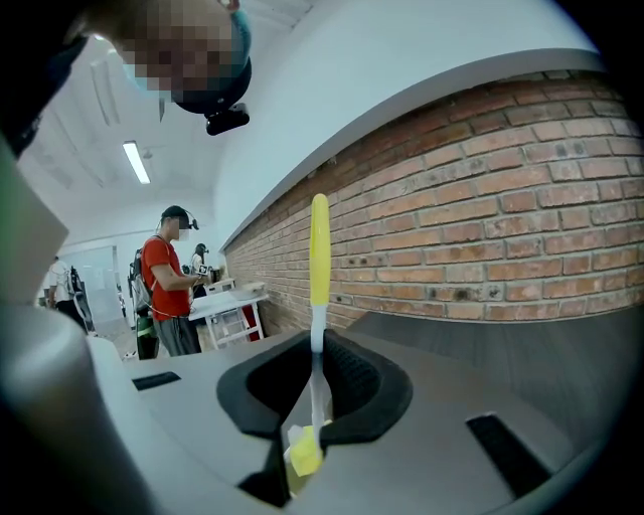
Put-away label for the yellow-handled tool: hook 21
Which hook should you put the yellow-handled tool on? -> It should go on hook 21.
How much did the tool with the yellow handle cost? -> Can't tell its price from the photo
Pick the farther one: the brush stem @ <316, 378> or the spot at pixel <435, 339>. -> the spot at pixel <435, 339>
The spot at pixel <211, 174> is how far from the brush stem @ <316, 378>? A rough figure will do. -> ~155 inches
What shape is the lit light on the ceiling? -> A long, narrow rectangle
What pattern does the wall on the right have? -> Rows of bricks with mortar lines
In the actual world, the spot at pixel <435, 339> is how far from the spot at pixel <338, 269>? A rough figure will do. -> ~18 inches
